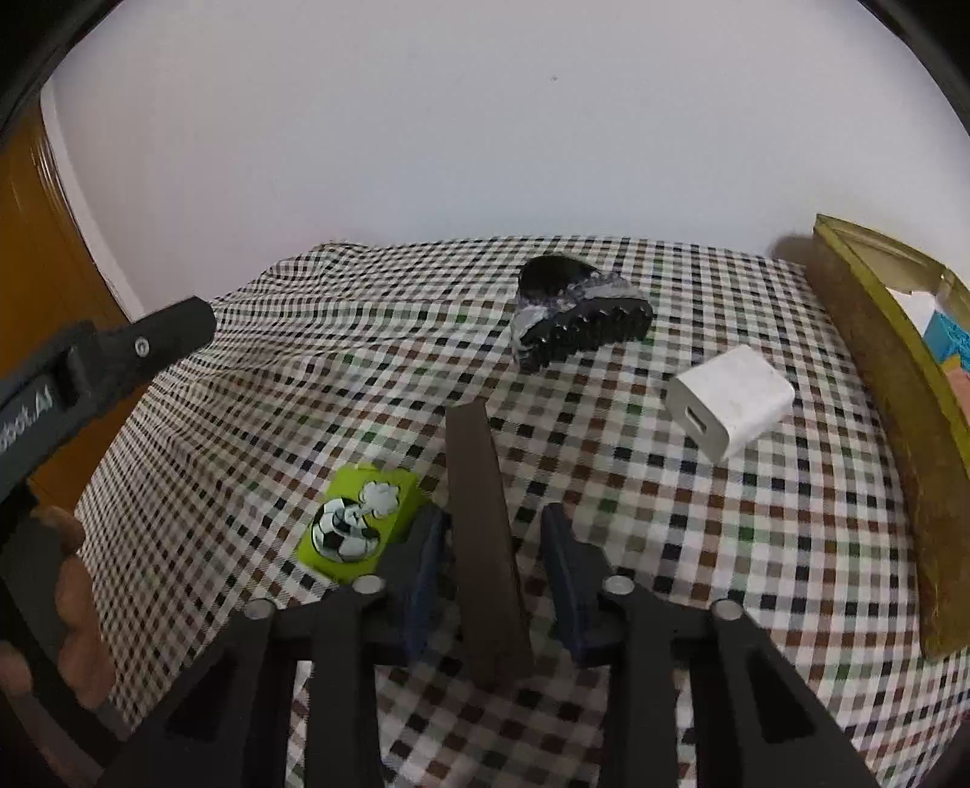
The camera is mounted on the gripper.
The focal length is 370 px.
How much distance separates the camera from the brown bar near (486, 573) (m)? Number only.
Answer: 0.09
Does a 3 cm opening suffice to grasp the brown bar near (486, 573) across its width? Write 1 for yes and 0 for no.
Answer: 1
